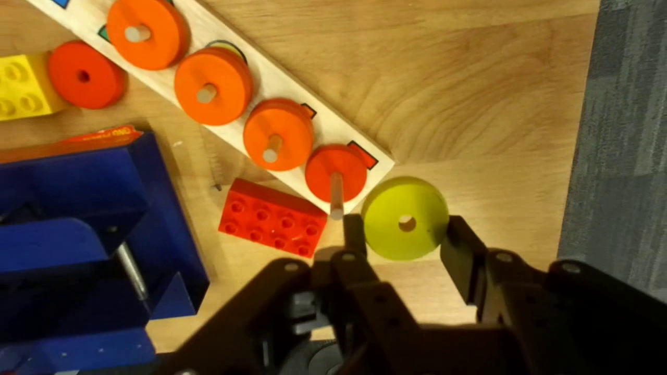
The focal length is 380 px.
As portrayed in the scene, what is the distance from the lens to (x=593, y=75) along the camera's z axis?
1072 mm

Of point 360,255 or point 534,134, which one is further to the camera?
point 534,134

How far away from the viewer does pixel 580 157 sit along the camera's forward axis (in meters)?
1.188

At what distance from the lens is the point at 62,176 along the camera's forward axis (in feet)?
0.697

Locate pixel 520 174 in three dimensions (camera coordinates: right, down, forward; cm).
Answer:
(12.0, -1.0, 24.8)

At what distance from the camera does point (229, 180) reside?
9.90 inches

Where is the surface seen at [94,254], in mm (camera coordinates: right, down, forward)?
(-112, 30, 179)

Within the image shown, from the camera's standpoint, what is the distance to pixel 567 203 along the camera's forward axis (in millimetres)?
1267

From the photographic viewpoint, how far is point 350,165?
0.728 ft

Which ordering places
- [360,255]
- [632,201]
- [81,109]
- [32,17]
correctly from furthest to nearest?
[632,201] → [81,109] → [32,17] → [360,255]

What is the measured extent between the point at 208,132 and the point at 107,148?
0.055 m

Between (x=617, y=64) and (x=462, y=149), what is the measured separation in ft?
3.687

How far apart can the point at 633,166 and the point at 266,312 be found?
1469mm

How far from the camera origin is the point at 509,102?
0.227 m

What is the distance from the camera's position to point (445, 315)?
30.4 centimetres

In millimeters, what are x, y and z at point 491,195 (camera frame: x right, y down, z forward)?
(104, 4, 255)

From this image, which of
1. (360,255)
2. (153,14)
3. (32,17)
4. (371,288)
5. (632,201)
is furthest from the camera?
(632,201)

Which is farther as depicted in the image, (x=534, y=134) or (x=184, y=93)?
(x=534, y=134)

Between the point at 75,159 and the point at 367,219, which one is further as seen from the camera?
the point at 75,159

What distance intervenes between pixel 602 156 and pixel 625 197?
0.624 feet

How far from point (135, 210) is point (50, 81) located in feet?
0.277

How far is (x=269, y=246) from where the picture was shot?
25.0 cm

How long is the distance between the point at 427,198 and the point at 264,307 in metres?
0.087
